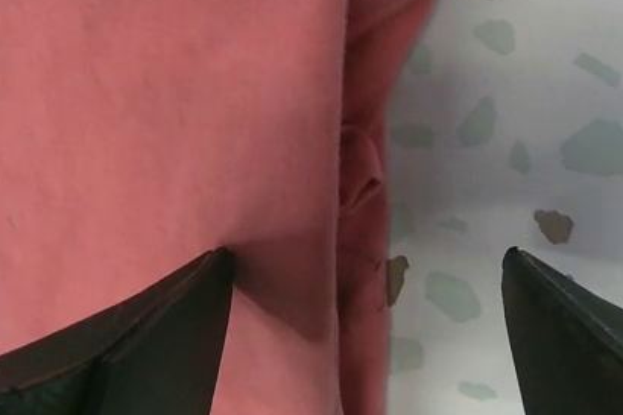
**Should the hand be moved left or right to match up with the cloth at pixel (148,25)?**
left

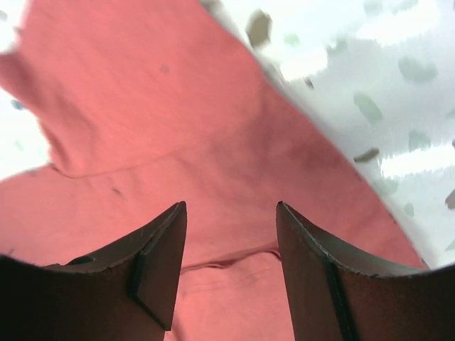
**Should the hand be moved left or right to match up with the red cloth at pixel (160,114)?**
left

